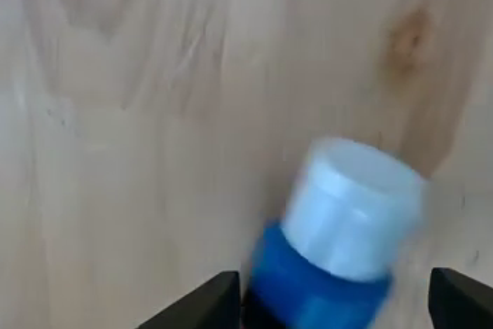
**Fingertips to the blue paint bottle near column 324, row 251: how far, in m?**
0.012 meters

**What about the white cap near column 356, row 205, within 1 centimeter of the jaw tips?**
no

